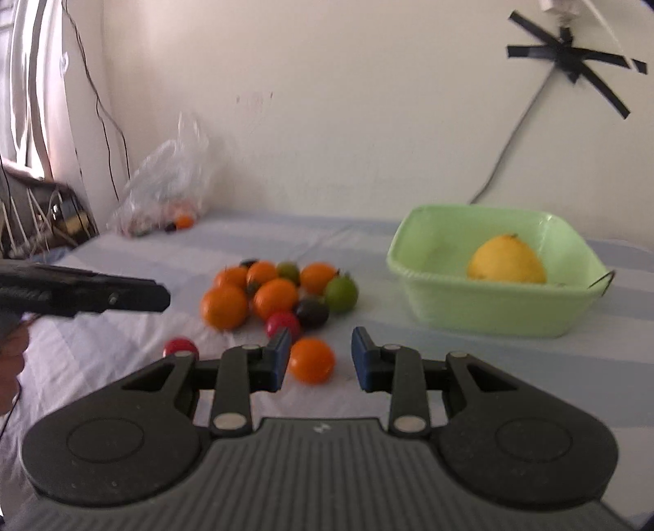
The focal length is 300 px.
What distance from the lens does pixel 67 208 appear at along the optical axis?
2.112 ft

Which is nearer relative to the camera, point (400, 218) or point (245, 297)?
point (245, 297)

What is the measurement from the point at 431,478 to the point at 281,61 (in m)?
0.536

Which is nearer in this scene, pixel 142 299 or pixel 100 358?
pixel 142 299

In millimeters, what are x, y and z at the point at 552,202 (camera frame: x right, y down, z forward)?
(324, -83, 328)

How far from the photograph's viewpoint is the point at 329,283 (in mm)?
250

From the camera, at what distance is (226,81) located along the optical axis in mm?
484

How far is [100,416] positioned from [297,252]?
0.333 m

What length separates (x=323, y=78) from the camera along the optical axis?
1.340 ft

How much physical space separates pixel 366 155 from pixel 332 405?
376 mm

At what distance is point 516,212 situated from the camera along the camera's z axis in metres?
0.277

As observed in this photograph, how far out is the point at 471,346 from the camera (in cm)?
18.8

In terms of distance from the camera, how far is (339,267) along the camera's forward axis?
12.73 inches

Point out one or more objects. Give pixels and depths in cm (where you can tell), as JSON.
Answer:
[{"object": "large yellow citrus fruit", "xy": [507, 262], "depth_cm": 18.2}, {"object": "lone smooth orange fruit", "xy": [312, 360], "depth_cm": 17.6}, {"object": "round green fruit", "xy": [341, 292], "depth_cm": 24.0}, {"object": "small orange fruit", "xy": [184, 221], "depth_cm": 55.2}, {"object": "pale green rectangular plastic basin", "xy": [491, 315], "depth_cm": 17.9}, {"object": "crinkled clear plastic bag", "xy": [168, 184]}]

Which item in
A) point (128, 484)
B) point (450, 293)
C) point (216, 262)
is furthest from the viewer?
point (216, 262)

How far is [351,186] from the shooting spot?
1.564 ft

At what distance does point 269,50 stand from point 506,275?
48.7 centimetres

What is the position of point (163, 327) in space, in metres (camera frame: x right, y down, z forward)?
(-0.150, 0.062, 0.259)
